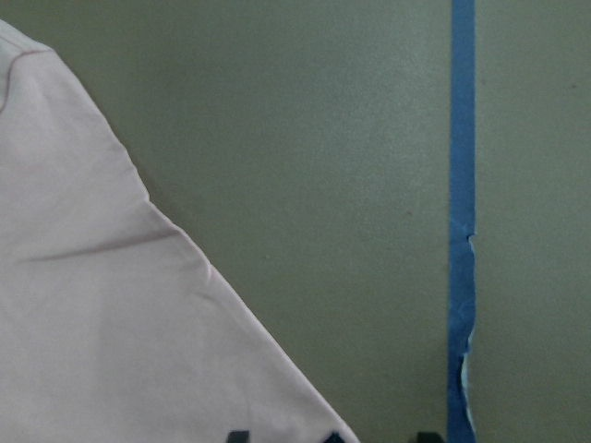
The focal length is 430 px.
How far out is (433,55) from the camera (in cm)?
18.7

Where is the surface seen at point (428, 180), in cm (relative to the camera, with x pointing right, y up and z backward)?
(5.4, 1.6, -17.3)

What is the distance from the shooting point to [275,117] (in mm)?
185

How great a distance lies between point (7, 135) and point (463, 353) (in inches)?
8.33

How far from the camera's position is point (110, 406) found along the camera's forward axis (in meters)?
0.159

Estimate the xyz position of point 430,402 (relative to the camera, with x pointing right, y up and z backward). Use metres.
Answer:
(0.048, -0.066, -0.153)

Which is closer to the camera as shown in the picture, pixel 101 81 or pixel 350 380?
pixel 350 380

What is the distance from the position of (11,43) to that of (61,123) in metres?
0.052

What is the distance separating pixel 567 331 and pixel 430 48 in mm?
128

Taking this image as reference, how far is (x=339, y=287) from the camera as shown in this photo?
165 mm

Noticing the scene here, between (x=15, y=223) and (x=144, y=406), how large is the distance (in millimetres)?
94

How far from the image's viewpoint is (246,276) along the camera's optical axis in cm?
16.9

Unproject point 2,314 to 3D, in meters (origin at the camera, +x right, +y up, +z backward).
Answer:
(-0.118, -0.038, -0.170)

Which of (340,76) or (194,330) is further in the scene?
(340,76)

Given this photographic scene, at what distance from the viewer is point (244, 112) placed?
0.610 ft

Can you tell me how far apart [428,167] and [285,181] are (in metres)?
0.059

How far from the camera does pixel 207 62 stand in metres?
0.193

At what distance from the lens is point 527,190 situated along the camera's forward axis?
0.558ft

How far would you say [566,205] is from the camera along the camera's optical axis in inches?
6.60

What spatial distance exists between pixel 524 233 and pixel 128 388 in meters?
0.163
